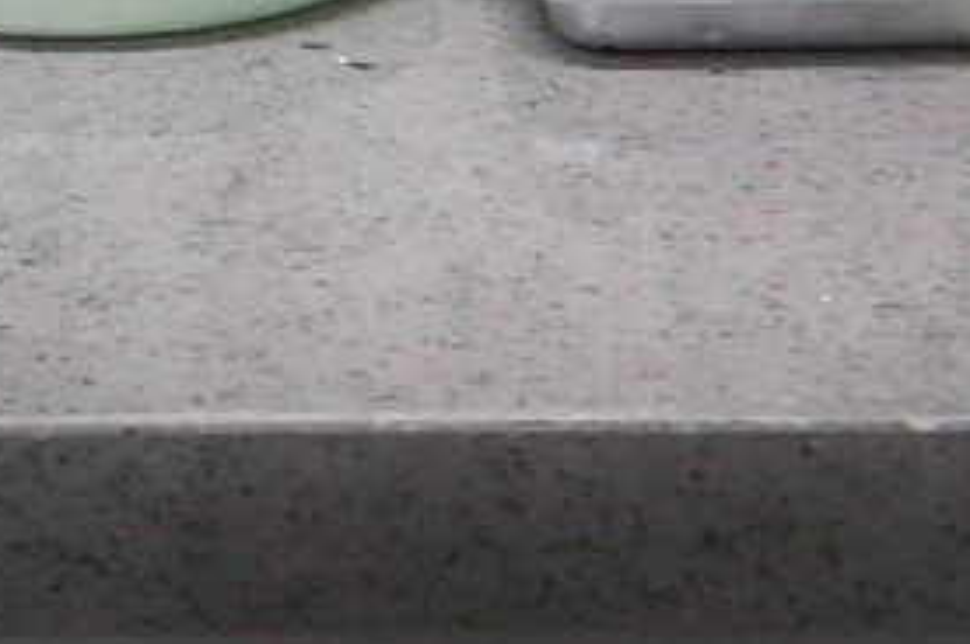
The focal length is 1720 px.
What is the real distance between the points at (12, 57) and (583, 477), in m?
0.198
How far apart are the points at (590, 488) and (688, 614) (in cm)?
2.9
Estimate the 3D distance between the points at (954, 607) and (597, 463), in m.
0.064
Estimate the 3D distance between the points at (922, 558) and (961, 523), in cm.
0.8
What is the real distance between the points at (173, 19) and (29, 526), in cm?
16.6
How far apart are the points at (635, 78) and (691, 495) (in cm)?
15.0
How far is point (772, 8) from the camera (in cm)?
38.4
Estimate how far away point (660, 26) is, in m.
0.391
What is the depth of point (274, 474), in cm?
26.2
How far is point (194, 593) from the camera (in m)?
0.270
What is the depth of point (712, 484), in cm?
26.3
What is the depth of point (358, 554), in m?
0.268
